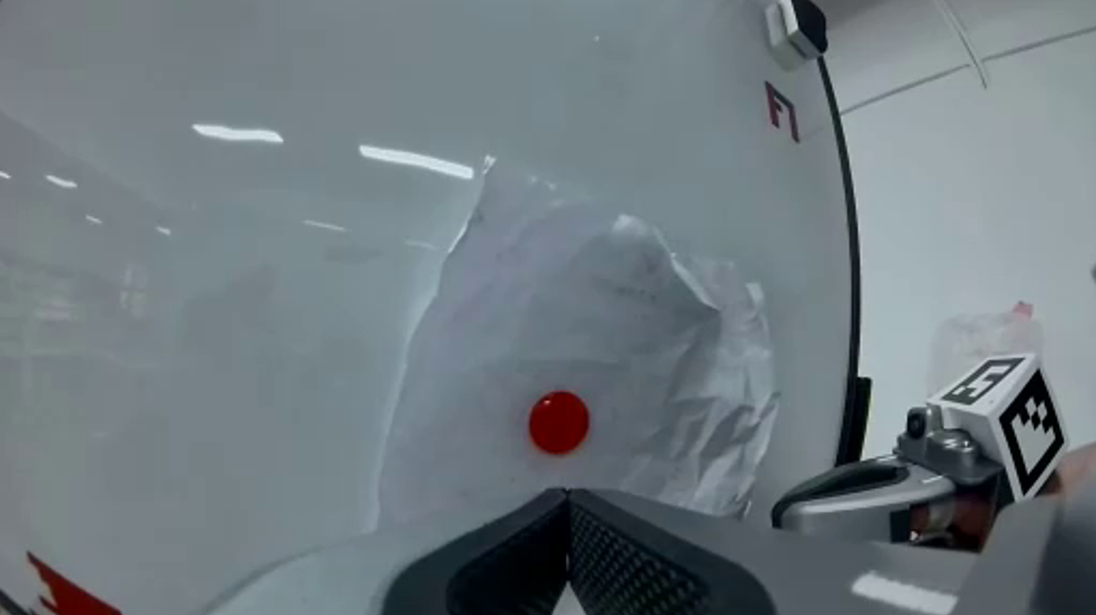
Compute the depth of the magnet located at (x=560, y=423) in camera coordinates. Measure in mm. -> Roughly 153 mm.
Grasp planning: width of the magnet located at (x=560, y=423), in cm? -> 3.0 cm or so.
